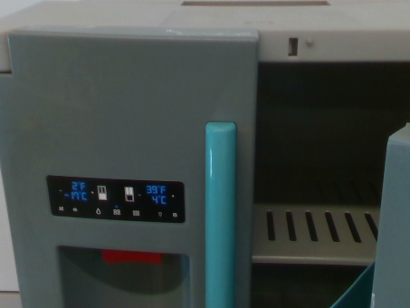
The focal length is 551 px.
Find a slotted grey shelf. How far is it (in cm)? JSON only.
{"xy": [316, 233], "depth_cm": 42.6}
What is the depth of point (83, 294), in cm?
37.9
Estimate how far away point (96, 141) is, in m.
0.32
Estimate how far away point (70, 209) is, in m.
0.33
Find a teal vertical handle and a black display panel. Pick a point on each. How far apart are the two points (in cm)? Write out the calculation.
Teal vertical handle: pixel (220, 211), depth ≈ 31.4 cm
Black display panel: pixel (116, 199), depth ≈ 33.0 cm
Offset across the image ≈ 6.2 cm
Depth offset = 33.0 − 31.4 = 1.6 cm
Distance = √(offset across the image² + depth offset²) = √(6.2² + 1.6²) = 6.4 cm
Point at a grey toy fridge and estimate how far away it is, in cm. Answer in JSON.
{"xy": [121, 102], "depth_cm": 30.6}
